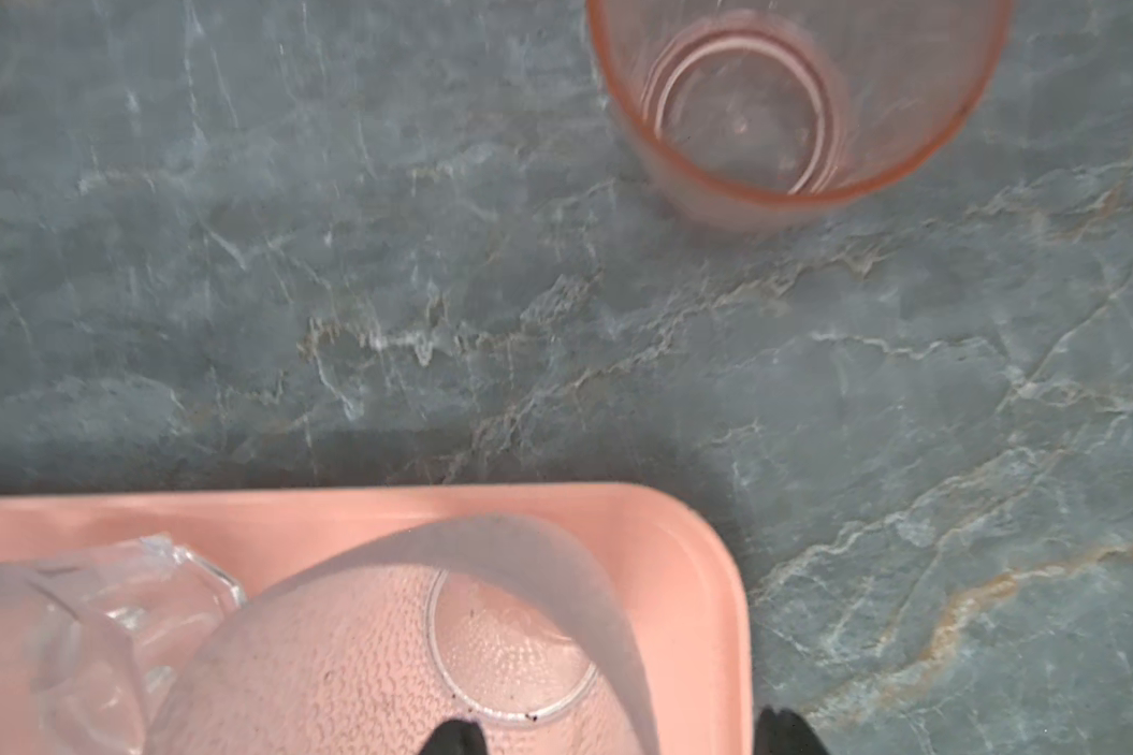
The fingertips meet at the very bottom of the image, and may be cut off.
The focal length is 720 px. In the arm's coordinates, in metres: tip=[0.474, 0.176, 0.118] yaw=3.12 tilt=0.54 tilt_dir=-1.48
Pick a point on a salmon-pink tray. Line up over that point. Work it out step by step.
Salmon-pink tray: at (264, 533)
Where the gripper would land: (635, 564)
Offset right in the picture ≈ -0.103 m
Offset up in the picture ≈ 0.008 m
Picture right, in the arm's axes = (cos(yaw), sin(yaw)) = (cos(3.12), sin(3.12)) = (-1.000, 0.022)
Picture up, in the arm's axes = (-sin(yaw), cos(yaw)) = (-0.022, -1.000)
Move = offset right × picture right + offset up × picture up = -0.103 × (-1.000, 0.022) + 0.008 × (-0.022, -1.000) = (0.103, -0.010) m
Goal = tip + move = (0.474, 0.176) + (0.103, -0.010) = (0.577, 0.166) m
Length of the move = √(0.103² + (-0.010)²) = 0.103 m
Lined up to begin with (within 0.02 m)? 0.103 ≥ 0.02, so no
